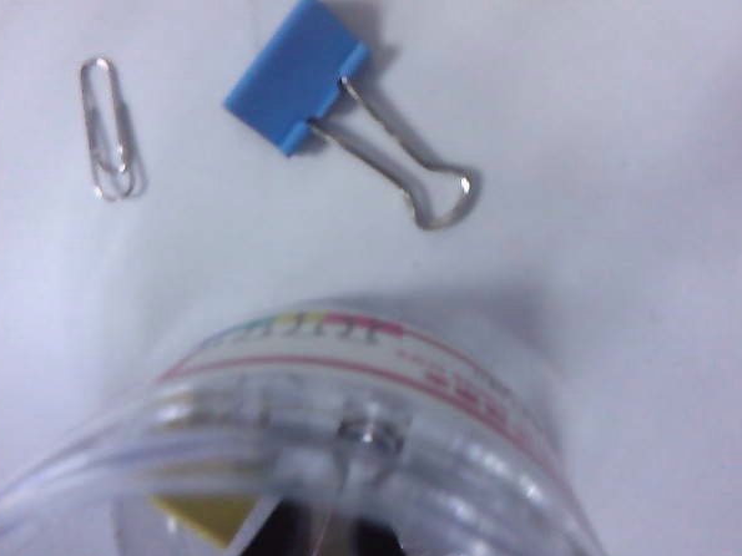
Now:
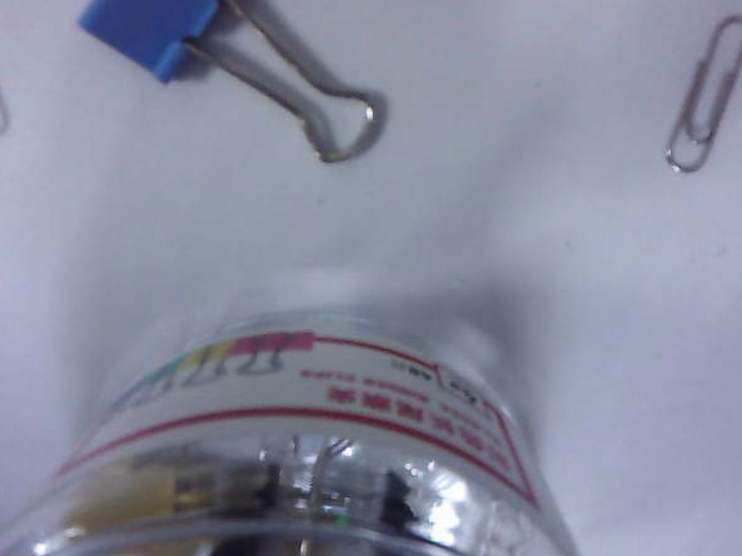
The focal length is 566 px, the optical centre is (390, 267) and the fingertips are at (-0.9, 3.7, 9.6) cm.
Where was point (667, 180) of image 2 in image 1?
out of view
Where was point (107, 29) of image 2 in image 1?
[246, 110]
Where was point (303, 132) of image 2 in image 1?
[404, 202]
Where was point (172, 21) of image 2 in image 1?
[300, 104]
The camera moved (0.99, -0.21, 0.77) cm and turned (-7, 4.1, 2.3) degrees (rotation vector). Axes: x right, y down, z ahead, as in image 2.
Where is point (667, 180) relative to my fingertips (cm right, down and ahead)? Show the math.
Same point in image 1: out of view, so can't triangulate
Depth by eye ≈ 10.8 cm
Right of the camera = (x - centre x) × depth / focal length = (667 - 390) × 10.8 / 566 = 5.3 cm
Down from the camera = (y - centre y) × depth / focal length = (180 - 267) × 10.8 / 566 = -1.7 cm
Offset = (right, down, depth) - fingertips = (5.3, -1.7, 10.8) - (-0.9, 3.7, 9.6) = (6.2, -5.4, 1.2) cm
Between the fingers? no
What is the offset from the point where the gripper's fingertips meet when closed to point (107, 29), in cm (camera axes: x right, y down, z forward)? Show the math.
Same point in image 1: (246, 110)
Lens distortion: small
With the camera's turn undone = (246, 110) rotated by (7, -4.1, -2.3) degrees = (187, 35)
Disparity in x = 187 - 107 = 80 px
Pixels from centre = 187 - 390 = -203 px
Depth = (focal length × move right - pixels from centre × move ahead) / disparity = (566 × 0.99 - (-203) × 0.77) / 80 = (560.34 - (-156.31)) / 80 = 716.65 / 80 = 9.0 cm
Right of the camera = (x - centre x) × depth / focal length = (107 - 390) × 9.0 / 566 = -4.5 cm
Down from the camera = (y - centre y) × depth / focal length = (29 - 267) × 9.0 / 566 = -3.8 cm
Offset = (right, down, depth) - fingertips = (-4.5, -3.8, 9.0) - (-0.9, 3.7, 9.6) = (-3.6, -7.5, -0.6) cm
Between the fingers? no
